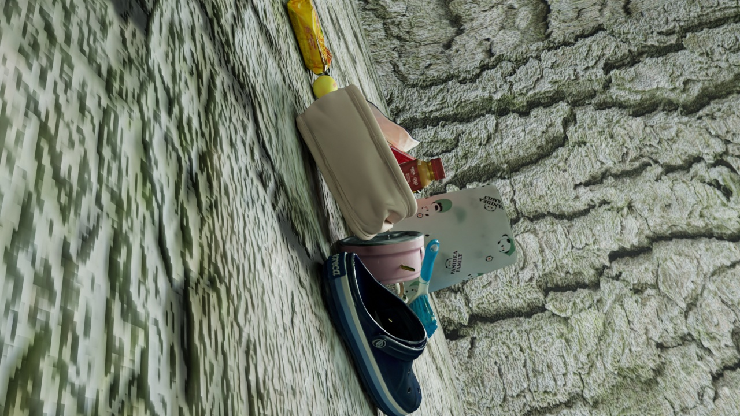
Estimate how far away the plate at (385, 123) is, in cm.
116.6
